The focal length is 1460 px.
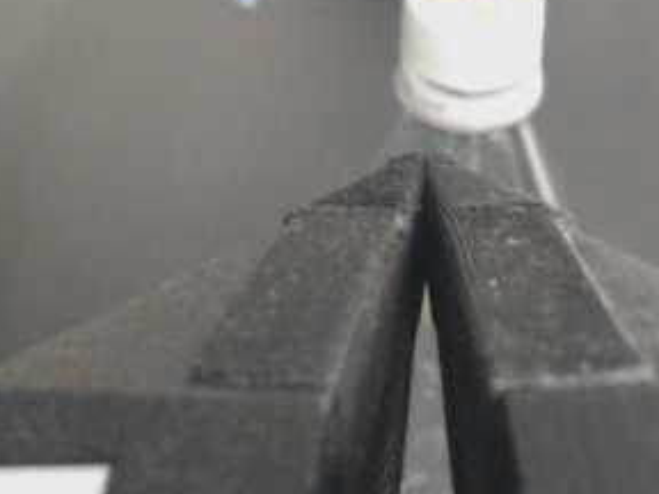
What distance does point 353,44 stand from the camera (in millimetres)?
600

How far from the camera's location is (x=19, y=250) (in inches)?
19.89

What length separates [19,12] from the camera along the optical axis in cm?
62.2

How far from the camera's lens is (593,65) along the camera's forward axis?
23.13 inches

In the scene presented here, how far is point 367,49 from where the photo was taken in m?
0.599

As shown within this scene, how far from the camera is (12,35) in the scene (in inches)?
24.00
